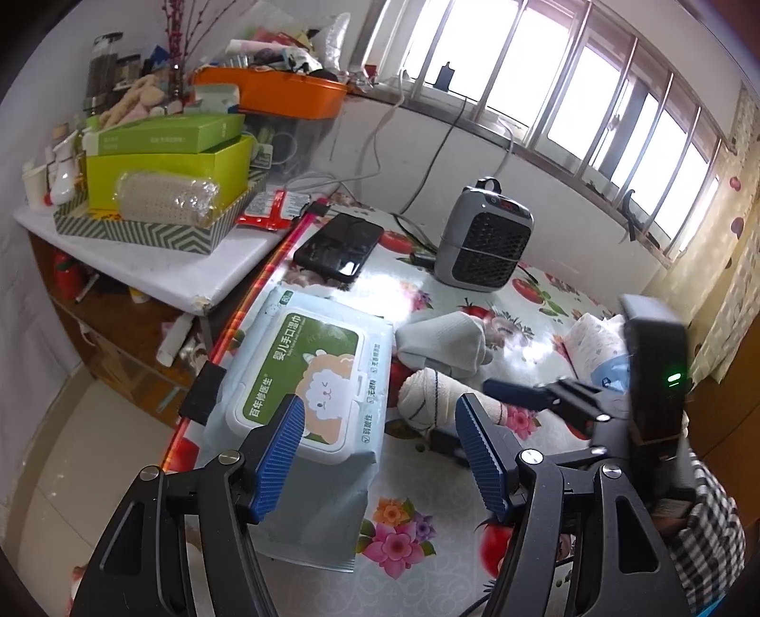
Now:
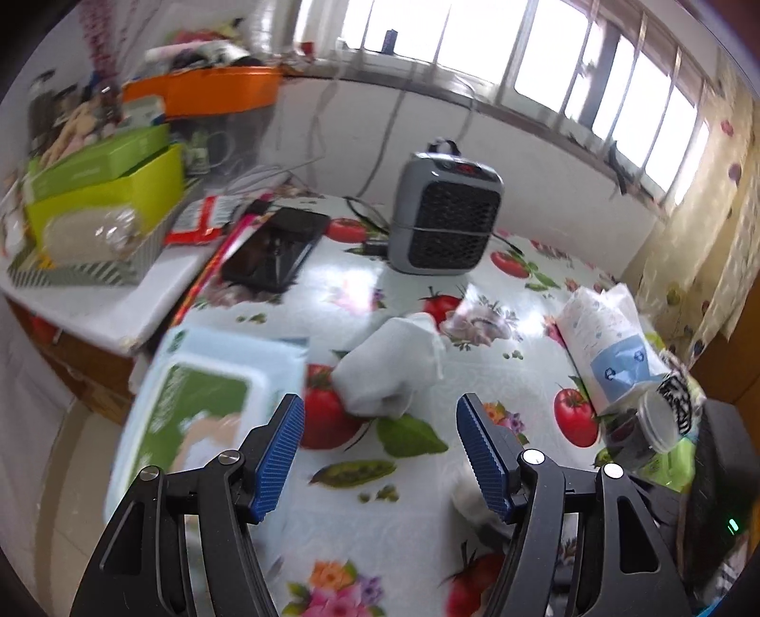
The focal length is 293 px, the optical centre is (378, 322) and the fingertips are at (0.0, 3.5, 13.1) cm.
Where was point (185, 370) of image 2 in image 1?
[301, 318]
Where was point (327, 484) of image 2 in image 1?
[391, 434]
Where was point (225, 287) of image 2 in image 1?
[298, 270]
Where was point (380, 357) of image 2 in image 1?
[440, 339]
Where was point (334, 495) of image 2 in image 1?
[396, 443]
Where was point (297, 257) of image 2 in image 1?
[361, 256]
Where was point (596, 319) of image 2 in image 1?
[597, 339]
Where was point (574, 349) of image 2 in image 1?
[577, 363]
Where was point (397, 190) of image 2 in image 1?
[450, 214]
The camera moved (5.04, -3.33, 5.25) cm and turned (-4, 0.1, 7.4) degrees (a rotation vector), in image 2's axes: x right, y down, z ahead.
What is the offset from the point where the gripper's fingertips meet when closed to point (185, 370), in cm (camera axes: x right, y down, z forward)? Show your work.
Same point in image 1: (301, 318)
Lens distortion: too large to triangulate
Depth by eye ≈ 12.6 cm
Right of the camera ≈ -9.9 cm
Down from the camera ≈ 2.5 cm
Offset = (right, down, depth) - fingertips = (-9.9, 2.5, 12.6) - (0.0, 3.5, 13.1) = (-9.9, -1.0, -0.5) cm
Between the fingers? no
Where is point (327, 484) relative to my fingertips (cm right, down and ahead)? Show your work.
Same point in image 1: (391, 434)
Lens distortion: too large to triangulate
Depth by eye ≈ 15.9 cm
Right of the camera ≈ -3.1 cm
Down from the camera ≈ 9.9 cm
Offset = (right, down, depth) - fingertips = (-3.1, 9.9, 15.9) - (0.0, 3.5, 13.1) = (-3.1, 6.4, 2.8) cm
Between the fingers? no
